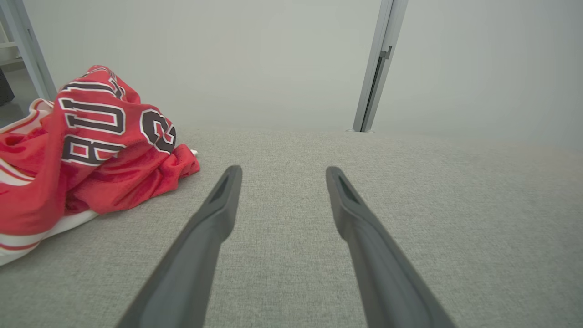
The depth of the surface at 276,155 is 34.0 centimetres.
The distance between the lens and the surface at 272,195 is 26.0 centimetres.
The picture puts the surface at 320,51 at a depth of 64.0 centimetres.
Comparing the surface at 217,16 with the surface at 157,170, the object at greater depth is the surface at 217,16.
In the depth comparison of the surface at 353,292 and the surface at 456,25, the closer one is the surface at 353,292.
